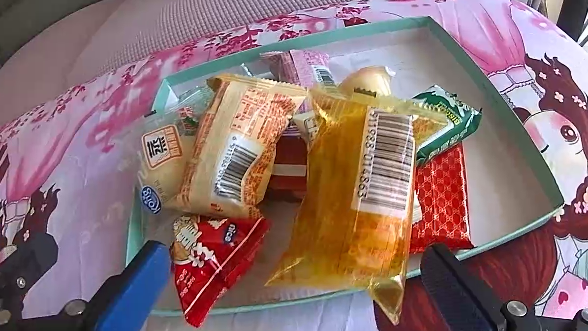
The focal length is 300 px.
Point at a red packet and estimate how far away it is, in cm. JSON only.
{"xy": [441, 185], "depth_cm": 18.1}
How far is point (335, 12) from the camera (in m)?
0.343
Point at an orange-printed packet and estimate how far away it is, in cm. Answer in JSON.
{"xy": [231, 163], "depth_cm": 16.3}
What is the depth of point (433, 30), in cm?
27.0
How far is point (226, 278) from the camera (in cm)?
14.6
